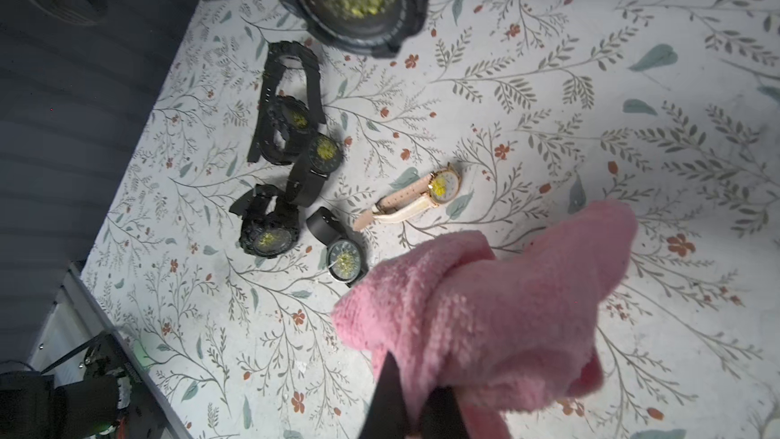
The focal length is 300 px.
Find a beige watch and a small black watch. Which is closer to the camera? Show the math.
Beige watch: at (435, 189), depth ≈ 26.8 cm
Small black watch: at (321, 159), depth ≈ 32.4 cm
Comparison: 26.8 < 32.4
Closer: beige watch
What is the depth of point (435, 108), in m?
0.311
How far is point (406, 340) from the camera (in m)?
0.076
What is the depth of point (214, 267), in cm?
39.5
